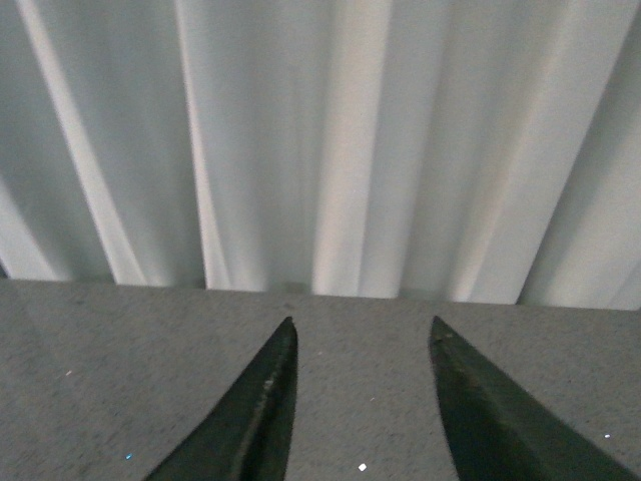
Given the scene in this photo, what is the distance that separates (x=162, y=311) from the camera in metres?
0.53

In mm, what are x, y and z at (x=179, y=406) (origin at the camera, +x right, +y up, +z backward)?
(-144, -164, -409)

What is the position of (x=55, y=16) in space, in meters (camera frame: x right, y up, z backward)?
(-0.236, 0.205, -0.353)

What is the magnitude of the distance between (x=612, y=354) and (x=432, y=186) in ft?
0.98

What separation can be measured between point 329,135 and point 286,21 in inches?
4.60

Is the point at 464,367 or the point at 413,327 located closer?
the point at 464,367

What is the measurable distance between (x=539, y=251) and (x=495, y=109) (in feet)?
0.68

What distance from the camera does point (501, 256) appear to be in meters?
0.49

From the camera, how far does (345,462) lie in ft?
1.19

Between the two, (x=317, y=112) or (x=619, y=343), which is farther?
(x=619, y=343)

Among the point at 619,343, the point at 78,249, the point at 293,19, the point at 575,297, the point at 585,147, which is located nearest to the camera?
the point at 293,19

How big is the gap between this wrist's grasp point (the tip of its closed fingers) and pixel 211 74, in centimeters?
34.9

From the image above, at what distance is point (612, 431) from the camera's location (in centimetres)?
39.4

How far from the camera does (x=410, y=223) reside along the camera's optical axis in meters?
0.49

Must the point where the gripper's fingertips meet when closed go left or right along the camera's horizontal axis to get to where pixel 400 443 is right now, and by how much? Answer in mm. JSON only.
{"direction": "right", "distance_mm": 67}

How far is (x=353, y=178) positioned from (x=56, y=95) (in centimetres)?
31.2

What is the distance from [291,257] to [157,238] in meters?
0.18

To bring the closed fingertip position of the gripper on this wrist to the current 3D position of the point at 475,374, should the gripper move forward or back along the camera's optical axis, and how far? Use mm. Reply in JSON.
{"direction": "back", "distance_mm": 26}

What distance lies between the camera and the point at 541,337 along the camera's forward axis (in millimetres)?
499

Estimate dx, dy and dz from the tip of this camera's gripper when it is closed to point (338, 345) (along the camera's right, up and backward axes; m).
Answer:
(0.013, -0.098, -0.382)

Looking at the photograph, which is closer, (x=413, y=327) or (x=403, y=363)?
(x=403, y=363)

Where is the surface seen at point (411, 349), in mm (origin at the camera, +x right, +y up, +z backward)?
(109, -123, -479)

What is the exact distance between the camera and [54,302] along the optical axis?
546 mm

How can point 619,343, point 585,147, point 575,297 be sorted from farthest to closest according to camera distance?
point 575,297 > point 619,343 > point 585,147

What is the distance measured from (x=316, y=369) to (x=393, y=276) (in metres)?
0.17

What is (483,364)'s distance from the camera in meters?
0.08

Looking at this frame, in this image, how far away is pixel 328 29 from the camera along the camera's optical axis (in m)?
0.38
